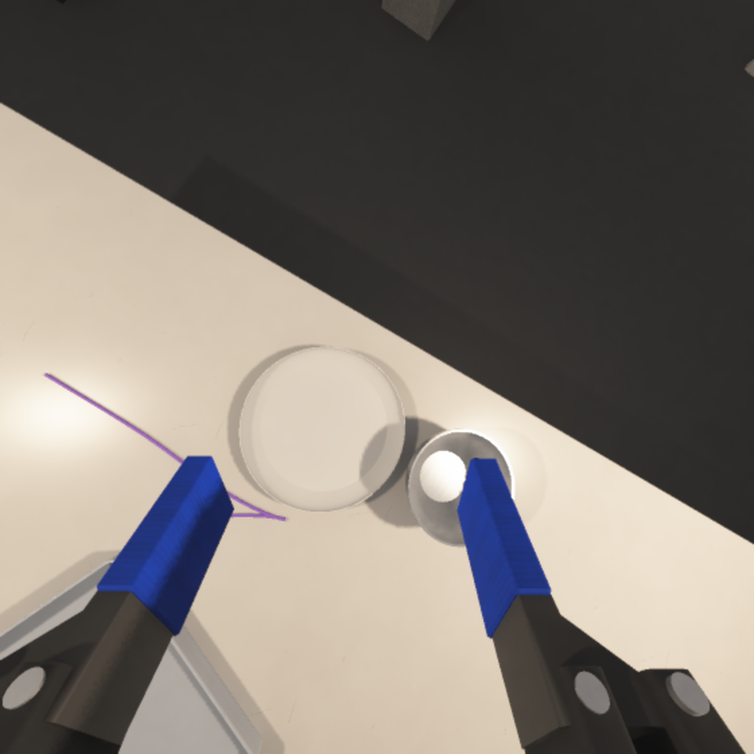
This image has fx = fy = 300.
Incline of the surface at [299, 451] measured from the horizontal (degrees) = 0
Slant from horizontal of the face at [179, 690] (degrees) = 0
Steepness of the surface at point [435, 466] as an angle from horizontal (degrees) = 0
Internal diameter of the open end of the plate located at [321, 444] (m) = 0.22
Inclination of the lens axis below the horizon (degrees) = 78
